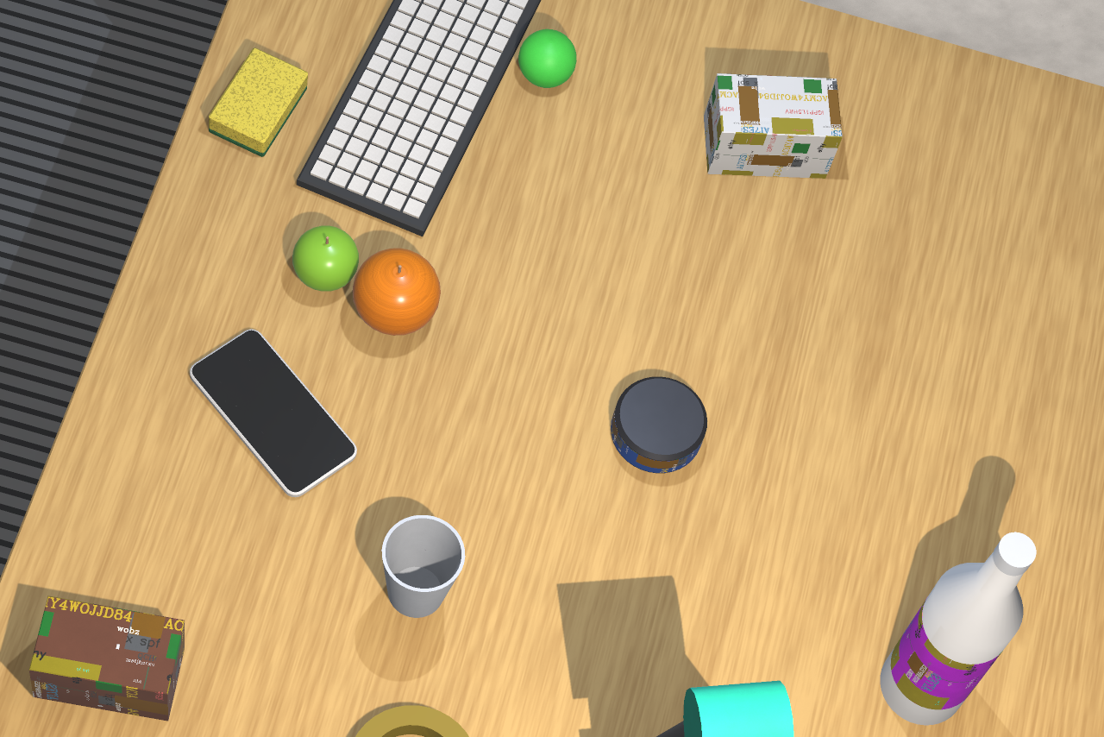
<question>How far off is the cup located at (421, 563) from whoever took this picture? Reply in plain English.</question>
<answer>Around 2.27m.</answer>
<question>Tell me the distance from the viewpoint to the sponge located at (258, 102). Reply in plain English.</question>
<answer>Somewhere near 2.44m.</answer>
<question>Checking: how far is point (969, 36) from my camera right now? Reply in plain English.</question>
<answer>2.59m.</answer>
<question>depth from camera for point (743, 143)
Reply in plain English.</question>
<answer>Somewhere near 2.45m.</answer>
<question>I want to know how far the sponge located at (258, 102) is from the box located at (772, 126). Reply in plain English.</question>
<answer>About 0.49m, straight-line.</answer>
<question>the depth at the ball located at (547, 58)? Reply in plain English.</question>
<answer>Depth: 2.48m.</answer>
<question>Estimate how far the cup located at (421, 563) lies from point (548, 425) in the physical scene. Reply in plain English.</question>
<answer>Straight line: 0.19m.</answer>
<question>what is distance of the box located at (772, 126) to the camera
Reply in plain English.</question>
<answer>Around 2.44m.</answer>
